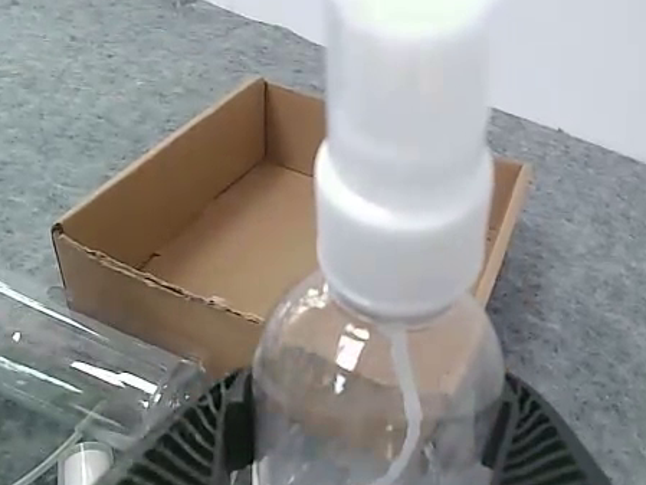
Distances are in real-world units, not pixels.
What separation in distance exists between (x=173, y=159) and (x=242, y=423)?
19.9 centimetres

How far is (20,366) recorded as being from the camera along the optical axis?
0.807 feet

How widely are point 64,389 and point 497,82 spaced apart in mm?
346

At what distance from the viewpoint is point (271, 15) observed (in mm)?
529

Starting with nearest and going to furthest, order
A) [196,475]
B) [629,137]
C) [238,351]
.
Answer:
[196,475], [238,351], [629,137]

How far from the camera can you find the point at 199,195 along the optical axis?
0.33 meters

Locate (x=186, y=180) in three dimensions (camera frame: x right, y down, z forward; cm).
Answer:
(-6.4, -2.9, 31.2)

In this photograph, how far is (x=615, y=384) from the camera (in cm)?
27.5

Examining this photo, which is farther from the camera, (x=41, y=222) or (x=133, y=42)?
(x=133, y=42)

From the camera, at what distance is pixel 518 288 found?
12.52 inches

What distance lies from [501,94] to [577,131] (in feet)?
0.19

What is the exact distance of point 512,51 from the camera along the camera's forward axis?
0.44 metres

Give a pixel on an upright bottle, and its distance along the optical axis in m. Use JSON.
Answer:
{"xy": [373, 383], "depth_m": 0.103}

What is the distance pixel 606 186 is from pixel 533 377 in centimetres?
17.8

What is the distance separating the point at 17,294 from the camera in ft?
0.88

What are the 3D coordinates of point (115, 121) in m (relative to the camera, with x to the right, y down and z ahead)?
(-0.123, -0.072, 0.399)

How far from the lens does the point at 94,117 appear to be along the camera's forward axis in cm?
39.9

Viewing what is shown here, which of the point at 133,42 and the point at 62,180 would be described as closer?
the point at 62,180
